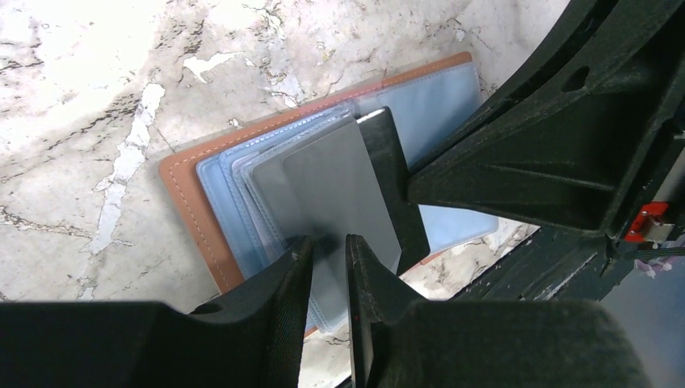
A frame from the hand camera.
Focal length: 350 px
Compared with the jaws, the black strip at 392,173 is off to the right.
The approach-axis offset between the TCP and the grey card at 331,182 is 21 millimeters.
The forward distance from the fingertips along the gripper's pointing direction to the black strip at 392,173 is 33 millimeters.
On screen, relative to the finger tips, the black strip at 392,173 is higher.
